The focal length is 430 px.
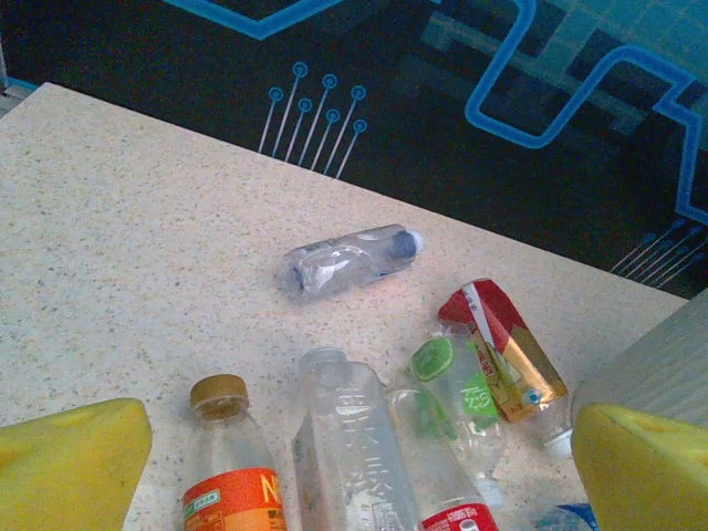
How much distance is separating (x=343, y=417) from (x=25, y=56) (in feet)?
1.782

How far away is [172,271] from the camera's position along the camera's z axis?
1.308ft

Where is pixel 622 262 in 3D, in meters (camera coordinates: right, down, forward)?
(0.453, -0.004, 0.720)

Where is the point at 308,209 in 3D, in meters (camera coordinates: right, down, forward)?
(-0.057, -0.069, 0.535)

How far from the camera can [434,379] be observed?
37.8cm

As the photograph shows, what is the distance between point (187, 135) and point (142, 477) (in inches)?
15.86

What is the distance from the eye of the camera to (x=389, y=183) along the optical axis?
24.01 inches

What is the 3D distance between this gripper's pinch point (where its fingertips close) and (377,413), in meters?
0.201

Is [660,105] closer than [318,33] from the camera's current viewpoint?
No

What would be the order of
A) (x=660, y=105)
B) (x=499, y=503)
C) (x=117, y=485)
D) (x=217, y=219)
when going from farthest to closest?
(x=660, y=105) > (x=217, y=219) > (x=499, y=503) > (x=117, y=485)

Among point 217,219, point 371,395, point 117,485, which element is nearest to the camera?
point 117,485

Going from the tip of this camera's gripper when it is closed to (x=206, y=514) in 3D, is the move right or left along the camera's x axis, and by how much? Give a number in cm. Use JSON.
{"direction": "left", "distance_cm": 8.6}

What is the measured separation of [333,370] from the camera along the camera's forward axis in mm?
299

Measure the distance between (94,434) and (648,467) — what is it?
3.73 inches

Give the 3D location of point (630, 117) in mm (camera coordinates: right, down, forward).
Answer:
(350, -187, 541)

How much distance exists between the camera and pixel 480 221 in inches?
25.92

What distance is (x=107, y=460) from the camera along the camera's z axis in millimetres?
80

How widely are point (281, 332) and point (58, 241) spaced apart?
0.211 m

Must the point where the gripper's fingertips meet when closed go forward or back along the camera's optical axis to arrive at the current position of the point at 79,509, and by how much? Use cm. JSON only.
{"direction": "back", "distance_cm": 2.1}

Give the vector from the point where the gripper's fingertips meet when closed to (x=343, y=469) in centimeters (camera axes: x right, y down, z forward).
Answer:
(-0.8, 8.8, 16.4)

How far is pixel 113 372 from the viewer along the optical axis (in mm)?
321

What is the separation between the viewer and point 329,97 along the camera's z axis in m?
0.523

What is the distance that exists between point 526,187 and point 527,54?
188mm

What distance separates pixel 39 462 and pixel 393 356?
38.5 centimetres

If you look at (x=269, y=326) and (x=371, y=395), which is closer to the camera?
(x=371, y=395)

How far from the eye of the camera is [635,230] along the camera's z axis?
2.197 ft
